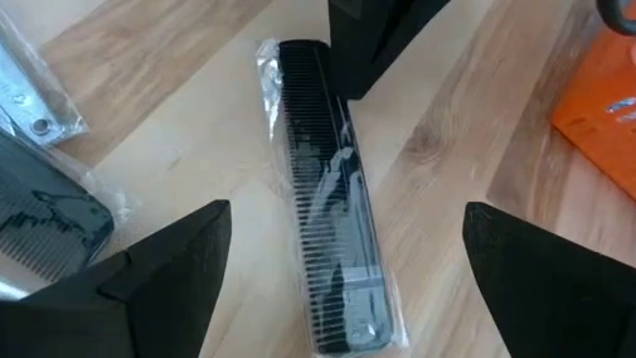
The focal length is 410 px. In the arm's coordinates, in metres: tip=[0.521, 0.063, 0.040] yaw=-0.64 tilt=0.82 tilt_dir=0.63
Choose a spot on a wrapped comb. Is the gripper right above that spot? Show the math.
Wrapped comb: at (1, 209)
Spot straight below the gripper: (299, 247)
Error right in the image: about -0.095 m
Error up in the image: about 0.005 m
Image right, in the arm's axes = (cos(yaw), sin(yaw)) = (cos(-0.64), sin(-0.64)) = (0.802, -0.597)
Image up, in the arm's axes = (-sin(yaw), cos(yaw)) = (0.597, 0.802)
Move = error right * image right + error up * image up = -0.095 * (0.802, -0.597) + 0.005 * (0.597, 0.802) = (-0.073, 0.061) m
Target = tip + move = (0.521, 0.063) + (-0.073, 0.061) = (0.448, 0.124) m
Length of the move = sqrt((-0.073)^2 + 0.061^2) = 0.095 m
Lined up (within 0.02 m)? 0.095 >= 0.02, so no
